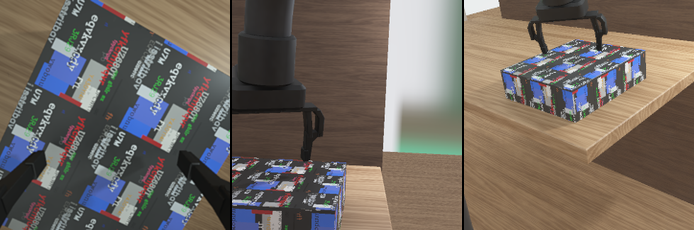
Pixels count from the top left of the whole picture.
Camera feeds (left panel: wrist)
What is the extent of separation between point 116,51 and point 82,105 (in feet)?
0.189

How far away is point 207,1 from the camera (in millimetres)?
183

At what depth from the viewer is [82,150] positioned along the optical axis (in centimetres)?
12.3

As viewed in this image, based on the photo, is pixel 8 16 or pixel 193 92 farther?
pixel 8 16

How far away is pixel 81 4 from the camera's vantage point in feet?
0.365

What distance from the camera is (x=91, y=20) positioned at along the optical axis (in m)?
0.113

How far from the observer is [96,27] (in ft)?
0.374

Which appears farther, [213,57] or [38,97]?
[213,57]

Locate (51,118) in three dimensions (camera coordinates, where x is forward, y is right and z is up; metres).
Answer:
(0.119, -0.059, -0.003)

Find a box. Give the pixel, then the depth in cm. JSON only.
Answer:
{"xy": [117, 126], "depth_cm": 12.3}

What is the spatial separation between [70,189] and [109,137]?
6.5cm

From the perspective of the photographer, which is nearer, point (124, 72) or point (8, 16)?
point (124, 72)

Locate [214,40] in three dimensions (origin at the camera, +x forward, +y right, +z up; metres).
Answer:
(0.188, 0.139, 0.105)

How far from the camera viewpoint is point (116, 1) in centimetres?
17.4

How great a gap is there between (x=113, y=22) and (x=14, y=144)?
0.475ft

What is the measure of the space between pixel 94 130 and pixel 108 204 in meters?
0.077

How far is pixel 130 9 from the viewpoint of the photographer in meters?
0.177

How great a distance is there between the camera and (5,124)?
7.05 inches
